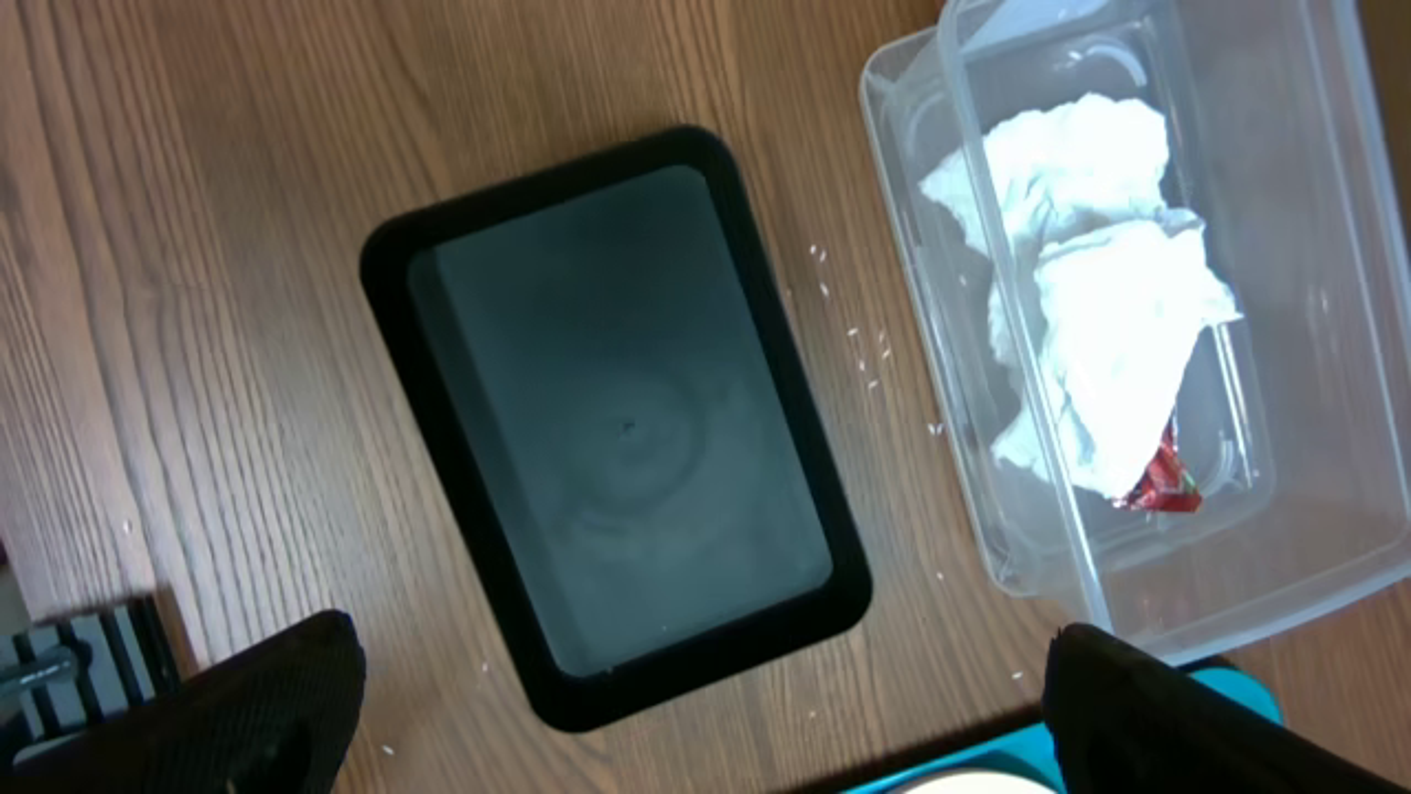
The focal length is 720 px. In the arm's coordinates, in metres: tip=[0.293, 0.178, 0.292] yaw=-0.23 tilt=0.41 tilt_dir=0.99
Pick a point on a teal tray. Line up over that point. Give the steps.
Teal tray: pixel (1017, 753)
Spot straight below the gripper: (623, 419)
Gap right in the picture ≈ 0.240 m
Gap up in the picture ≈ -0.204 m
Picture right, in the arm's axes = (cos(yaw), sin(yaw)) = (cos(-0.23), sin(-0.23)) = (0.974, -0.228)
Picture up, in the arm's axes = (-sin(yaw), cos(yaw)) = (0.228, 0.974)
Move = gap right × picture right + gap up × picture up = 0.240 × (0.974, -0.228) + (-0.204) × (0.228, 0.974) = (0.187, -0.253) m
Target = tip + move = (0.293, 0.178) + (0.187, -0.253) = (0.480, -0.075) m
Distance to move = √(0.187² + (-0.253)²) = 0.315 m
Lined up before moving (within 0.02 m)? 0.315 ≥ 0.02, so no
